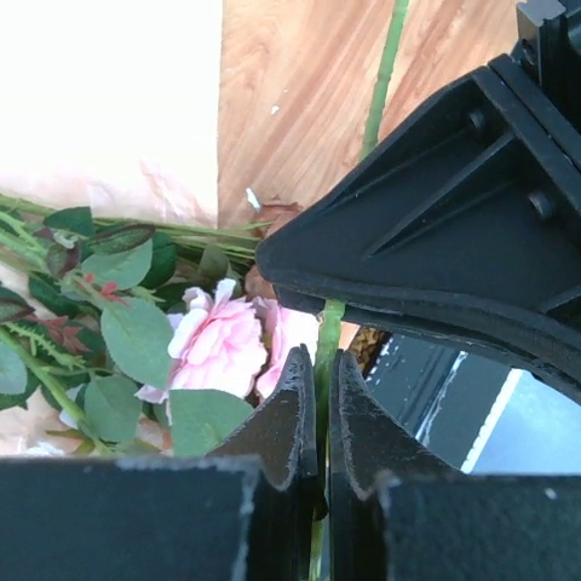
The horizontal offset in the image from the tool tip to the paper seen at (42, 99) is 0.17 m to the left.
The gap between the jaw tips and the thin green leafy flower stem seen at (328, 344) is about 0.01 m.
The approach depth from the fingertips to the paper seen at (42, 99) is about 0.20 m.
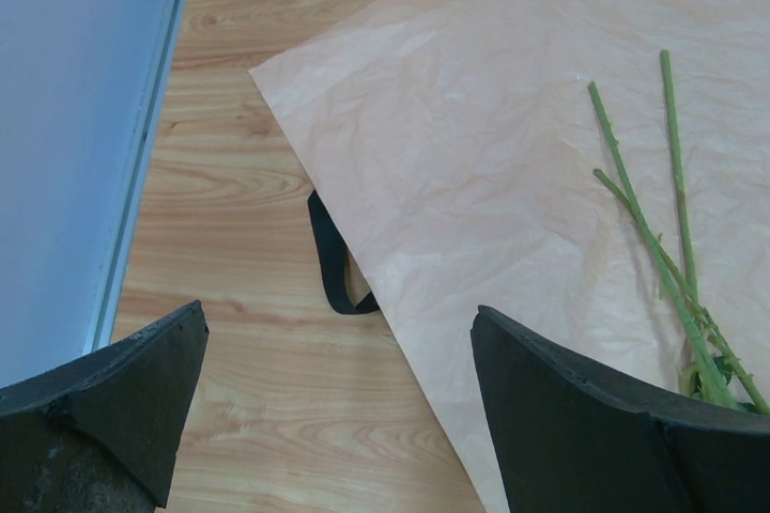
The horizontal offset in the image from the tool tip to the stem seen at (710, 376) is 0.23 m to the right.
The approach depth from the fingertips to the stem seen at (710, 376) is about 0.04 m.
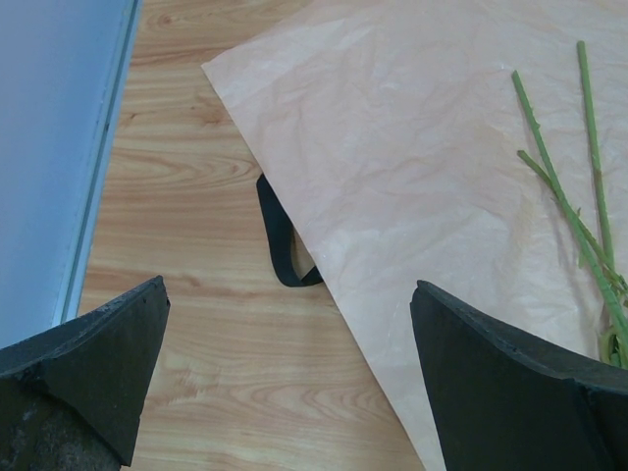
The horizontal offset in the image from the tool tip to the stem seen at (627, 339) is 0.24 m to the right.
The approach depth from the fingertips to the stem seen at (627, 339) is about 0.05 m.
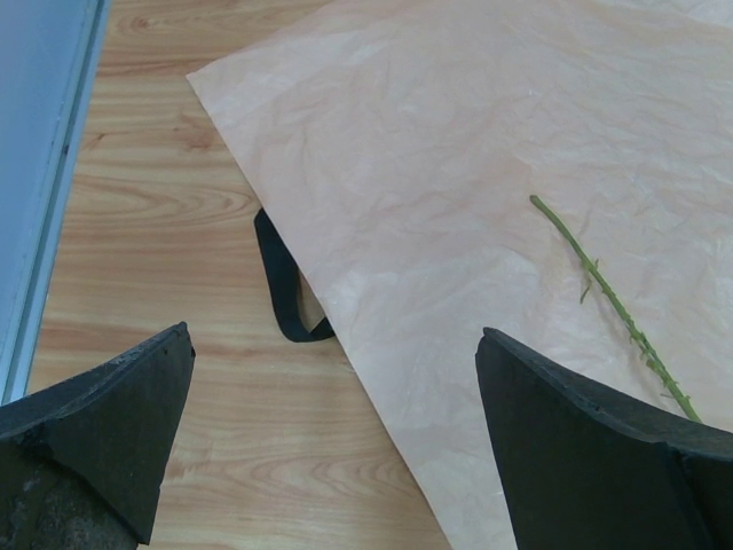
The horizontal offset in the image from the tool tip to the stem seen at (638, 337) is 0.21 m to the right.
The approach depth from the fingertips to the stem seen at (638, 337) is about 0.11 m.
